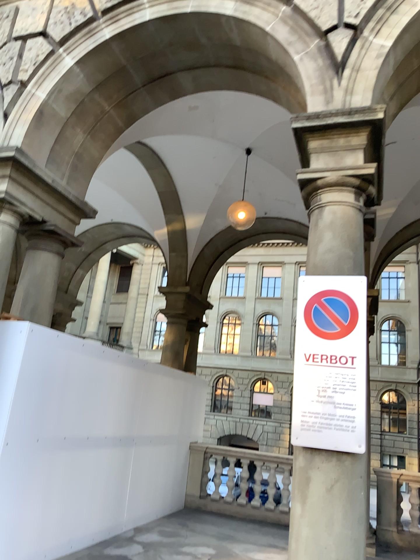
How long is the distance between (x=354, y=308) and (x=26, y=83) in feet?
12.1

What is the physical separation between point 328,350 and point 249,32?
9.25 ft

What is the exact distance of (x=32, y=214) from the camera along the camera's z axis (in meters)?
4.41

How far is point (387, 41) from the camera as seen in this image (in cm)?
331

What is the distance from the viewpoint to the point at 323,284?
2857mm

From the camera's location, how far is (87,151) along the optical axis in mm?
4996

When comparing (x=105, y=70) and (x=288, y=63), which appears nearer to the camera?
(x=288, y=63)

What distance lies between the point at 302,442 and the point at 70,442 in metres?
2.90

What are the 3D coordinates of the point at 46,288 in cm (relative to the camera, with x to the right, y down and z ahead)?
(-165, 15, 470)

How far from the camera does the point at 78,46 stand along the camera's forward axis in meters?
4.27

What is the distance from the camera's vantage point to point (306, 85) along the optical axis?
11.1ft

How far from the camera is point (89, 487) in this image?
16.1 ft

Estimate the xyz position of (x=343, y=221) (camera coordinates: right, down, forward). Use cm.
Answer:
(89, -35, 308)

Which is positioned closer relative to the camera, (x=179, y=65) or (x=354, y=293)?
(x=354, y=293)

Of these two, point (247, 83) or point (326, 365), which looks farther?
point (247, 83)

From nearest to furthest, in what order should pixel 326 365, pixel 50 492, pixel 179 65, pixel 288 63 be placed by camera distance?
pixel 326 365 < pixel 288 63 < pixel 50 492 < pixel 179 65

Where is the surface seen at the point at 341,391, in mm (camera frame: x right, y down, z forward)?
(753, 671, 2645)

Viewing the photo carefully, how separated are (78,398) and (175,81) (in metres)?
3.46

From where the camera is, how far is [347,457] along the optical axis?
2.62m

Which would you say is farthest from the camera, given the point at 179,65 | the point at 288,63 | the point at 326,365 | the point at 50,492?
the point at 179,65

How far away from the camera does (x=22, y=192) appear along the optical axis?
4250 mm

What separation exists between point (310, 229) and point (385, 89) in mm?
1543

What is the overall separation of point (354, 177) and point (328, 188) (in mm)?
181
